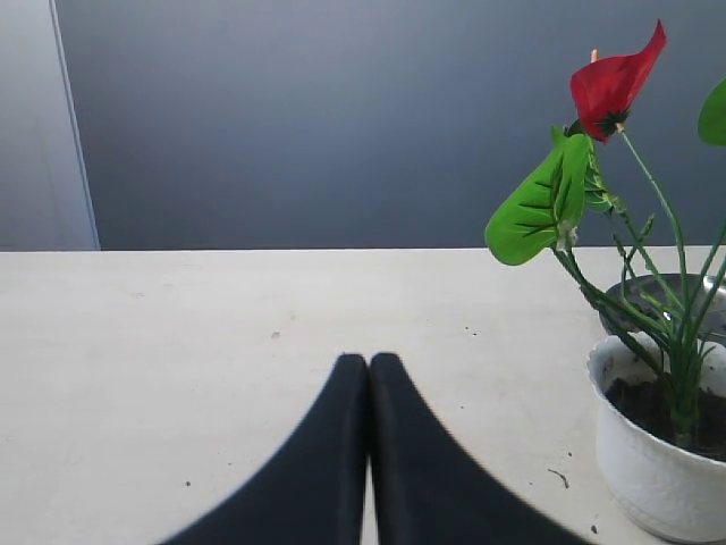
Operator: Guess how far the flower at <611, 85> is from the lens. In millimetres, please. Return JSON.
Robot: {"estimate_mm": 357}
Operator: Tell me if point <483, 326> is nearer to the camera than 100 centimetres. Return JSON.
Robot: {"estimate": true}
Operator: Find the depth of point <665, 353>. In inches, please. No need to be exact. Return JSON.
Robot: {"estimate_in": 14}
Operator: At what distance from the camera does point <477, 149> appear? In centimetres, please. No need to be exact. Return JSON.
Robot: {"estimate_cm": 93}
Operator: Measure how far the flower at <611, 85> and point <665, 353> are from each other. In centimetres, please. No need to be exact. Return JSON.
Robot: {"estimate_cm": 18}
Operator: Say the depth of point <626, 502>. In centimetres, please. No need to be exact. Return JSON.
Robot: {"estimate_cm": 34}
